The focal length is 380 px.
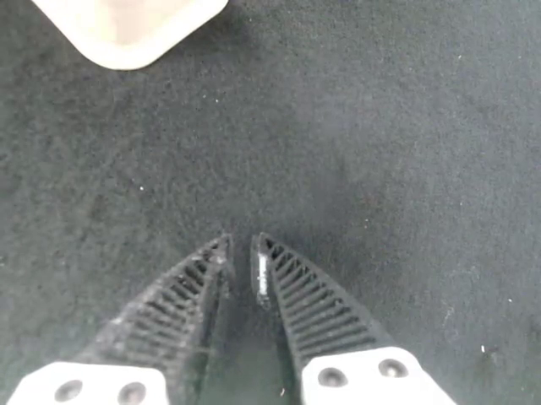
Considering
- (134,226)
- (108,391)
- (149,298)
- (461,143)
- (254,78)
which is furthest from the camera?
(461,143)

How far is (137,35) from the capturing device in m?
0.150

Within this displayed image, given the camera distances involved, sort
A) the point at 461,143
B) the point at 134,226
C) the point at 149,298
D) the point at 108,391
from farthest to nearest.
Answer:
the point at 461,143 → the point at 134,226 → the point at 149,298 → the point at 108,391

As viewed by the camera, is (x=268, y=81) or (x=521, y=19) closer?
(x=268, y=81)

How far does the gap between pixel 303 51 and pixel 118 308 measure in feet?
0.438

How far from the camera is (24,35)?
0.138 m

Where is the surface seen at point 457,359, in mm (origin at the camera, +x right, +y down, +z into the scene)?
(91, 77, 182)

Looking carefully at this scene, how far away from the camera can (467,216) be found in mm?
197

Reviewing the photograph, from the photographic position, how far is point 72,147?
138mm

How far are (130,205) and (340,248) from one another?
0.089 m

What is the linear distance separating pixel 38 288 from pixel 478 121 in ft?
0.720

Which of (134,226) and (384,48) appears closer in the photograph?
(134,226)

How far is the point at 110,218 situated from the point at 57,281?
0.088 ft

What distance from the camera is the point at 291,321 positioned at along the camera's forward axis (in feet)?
0.307

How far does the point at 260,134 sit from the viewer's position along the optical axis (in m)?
0.164

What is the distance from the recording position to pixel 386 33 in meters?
0.197

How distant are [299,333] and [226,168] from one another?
0.272 ft

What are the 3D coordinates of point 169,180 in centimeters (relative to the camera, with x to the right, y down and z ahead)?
(-3.7, -0.6, 14.8)

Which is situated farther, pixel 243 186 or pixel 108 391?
pixel 243 186

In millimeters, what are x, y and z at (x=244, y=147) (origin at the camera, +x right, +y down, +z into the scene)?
(-9, -21, 160)

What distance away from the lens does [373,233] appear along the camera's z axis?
0.176 metres

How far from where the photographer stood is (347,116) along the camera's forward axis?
18.1 cm

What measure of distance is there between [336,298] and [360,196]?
3.35 inches
